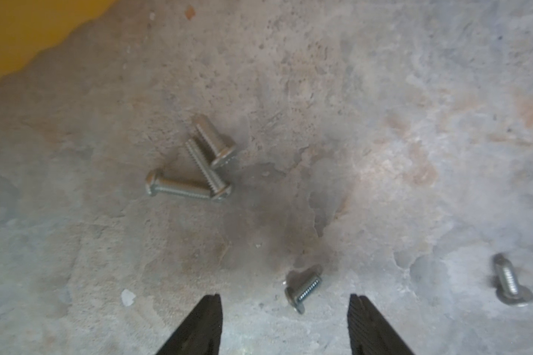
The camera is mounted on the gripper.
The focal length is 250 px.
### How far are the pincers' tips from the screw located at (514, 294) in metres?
approximately 0.089 meters

